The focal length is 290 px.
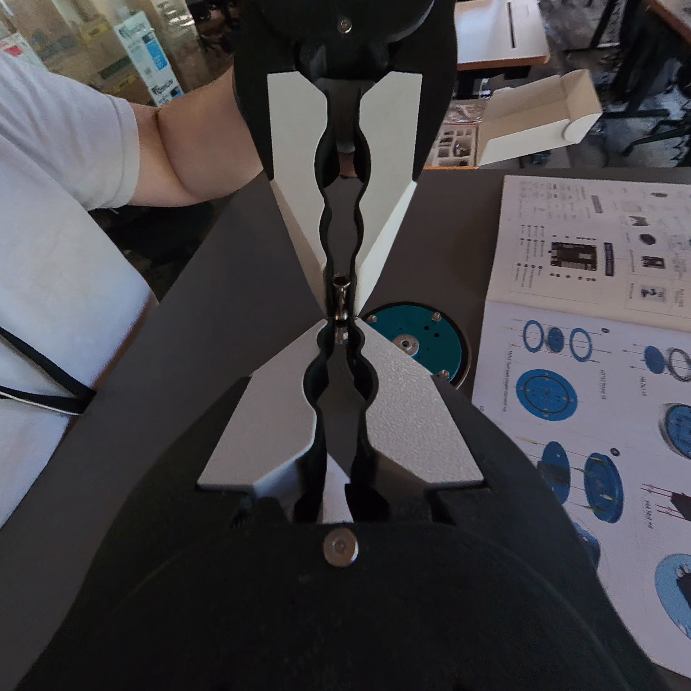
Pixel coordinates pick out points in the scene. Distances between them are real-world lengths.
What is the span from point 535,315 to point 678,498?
5.67 inches

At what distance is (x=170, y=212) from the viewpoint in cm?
168.1

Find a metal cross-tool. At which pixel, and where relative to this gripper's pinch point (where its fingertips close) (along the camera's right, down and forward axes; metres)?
(341, 299), offset (0.000, -0.008, -0.020)

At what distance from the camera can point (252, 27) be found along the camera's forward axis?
118mm

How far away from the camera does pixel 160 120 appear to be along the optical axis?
0.310 m

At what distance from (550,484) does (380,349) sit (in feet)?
0.540

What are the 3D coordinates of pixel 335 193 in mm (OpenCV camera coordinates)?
(-14, -202, 384)

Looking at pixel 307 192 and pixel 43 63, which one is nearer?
pixel 307 192

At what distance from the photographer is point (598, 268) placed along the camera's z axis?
0.819 ft

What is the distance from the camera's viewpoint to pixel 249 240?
355mm

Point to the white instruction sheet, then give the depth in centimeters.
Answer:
(598,392), 20.9 centimeters

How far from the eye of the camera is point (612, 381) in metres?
0.211

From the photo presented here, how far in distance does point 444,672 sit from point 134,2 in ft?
12.323

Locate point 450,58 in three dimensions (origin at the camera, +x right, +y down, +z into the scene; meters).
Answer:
(0.042, -0.115, 0.116)

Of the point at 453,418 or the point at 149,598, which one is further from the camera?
the point at 453,418

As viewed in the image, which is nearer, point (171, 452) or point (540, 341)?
point (171, 452)

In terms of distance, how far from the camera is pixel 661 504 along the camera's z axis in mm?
172

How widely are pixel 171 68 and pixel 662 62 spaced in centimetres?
390.7

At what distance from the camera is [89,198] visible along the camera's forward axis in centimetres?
30.1
